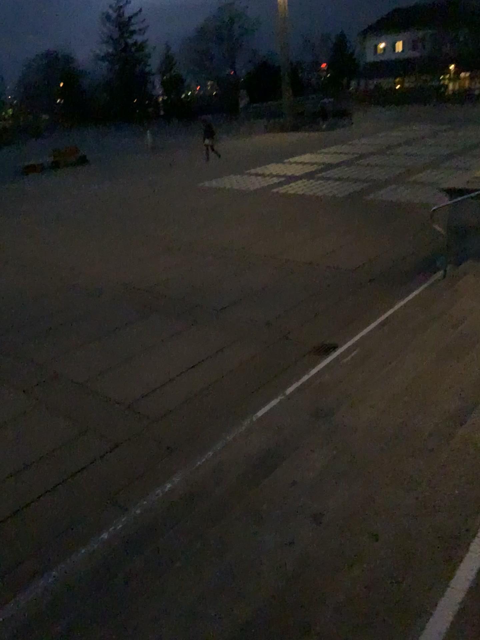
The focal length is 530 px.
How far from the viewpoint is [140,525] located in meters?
3.20

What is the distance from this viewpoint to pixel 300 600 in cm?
195

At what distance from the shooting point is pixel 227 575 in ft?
7.56

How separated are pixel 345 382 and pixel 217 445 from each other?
109cm

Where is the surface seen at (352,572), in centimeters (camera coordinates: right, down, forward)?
(41, 95, 194)

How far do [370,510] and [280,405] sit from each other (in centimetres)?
197

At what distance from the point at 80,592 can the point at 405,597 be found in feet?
5.61

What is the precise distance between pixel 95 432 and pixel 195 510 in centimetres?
169

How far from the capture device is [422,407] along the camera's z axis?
3.09m

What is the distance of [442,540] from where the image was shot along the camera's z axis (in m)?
1.94

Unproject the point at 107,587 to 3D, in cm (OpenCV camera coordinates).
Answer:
(-65, 135, 262)

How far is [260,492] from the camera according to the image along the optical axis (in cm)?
292

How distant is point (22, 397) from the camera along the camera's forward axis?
16.3ft

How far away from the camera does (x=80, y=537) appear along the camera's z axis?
3.33 meters

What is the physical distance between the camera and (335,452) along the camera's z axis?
3033 mm

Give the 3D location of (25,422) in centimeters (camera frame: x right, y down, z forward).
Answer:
(-187, 96, 466)

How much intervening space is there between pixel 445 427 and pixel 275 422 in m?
1.46
